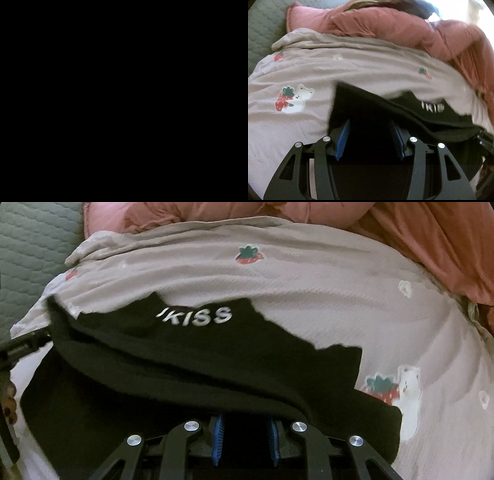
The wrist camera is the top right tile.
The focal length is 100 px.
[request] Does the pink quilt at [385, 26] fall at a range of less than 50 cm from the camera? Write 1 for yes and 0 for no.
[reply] 1
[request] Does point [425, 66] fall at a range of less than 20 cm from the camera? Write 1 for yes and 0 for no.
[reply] 0
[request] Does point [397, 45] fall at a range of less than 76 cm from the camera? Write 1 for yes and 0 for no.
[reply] 1
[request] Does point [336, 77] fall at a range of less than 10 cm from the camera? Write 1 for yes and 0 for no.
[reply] 0
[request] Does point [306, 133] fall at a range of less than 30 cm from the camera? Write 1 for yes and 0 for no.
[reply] 1
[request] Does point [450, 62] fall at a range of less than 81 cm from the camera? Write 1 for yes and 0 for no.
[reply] 1
